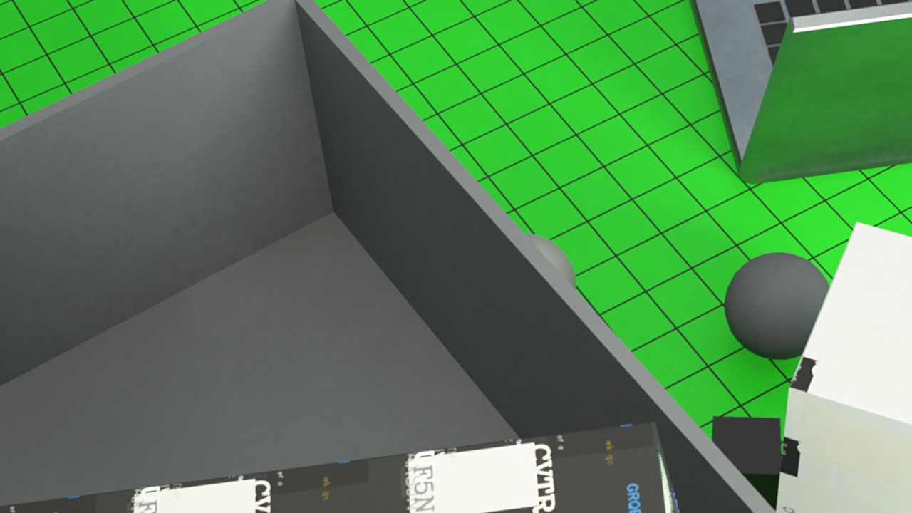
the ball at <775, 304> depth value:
100 cm
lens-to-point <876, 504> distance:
86 cm
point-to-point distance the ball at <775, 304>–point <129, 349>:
35 cm
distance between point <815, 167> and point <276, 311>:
31 cm
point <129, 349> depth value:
107 cm
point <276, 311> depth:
108 cm
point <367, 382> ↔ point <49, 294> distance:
18 cm
